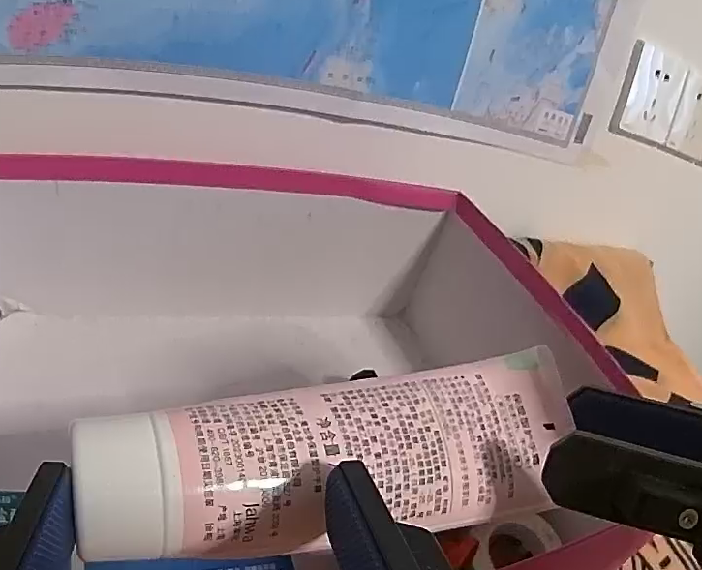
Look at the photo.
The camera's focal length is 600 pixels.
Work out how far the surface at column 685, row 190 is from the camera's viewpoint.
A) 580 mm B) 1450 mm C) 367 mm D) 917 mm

A

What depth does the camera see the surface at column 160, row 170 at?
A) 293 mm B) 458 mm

A

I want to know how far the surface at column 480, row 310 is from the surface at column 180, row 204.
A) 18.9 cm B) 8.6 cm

A

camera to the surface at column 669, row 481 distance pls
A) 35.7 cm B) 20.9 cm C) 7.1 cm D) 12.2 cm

D

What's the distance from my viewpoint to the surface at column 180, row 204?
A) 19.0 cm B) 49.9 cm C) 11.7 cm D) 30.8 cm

D

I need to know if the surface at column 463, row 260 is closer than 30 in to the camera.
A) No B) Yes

B

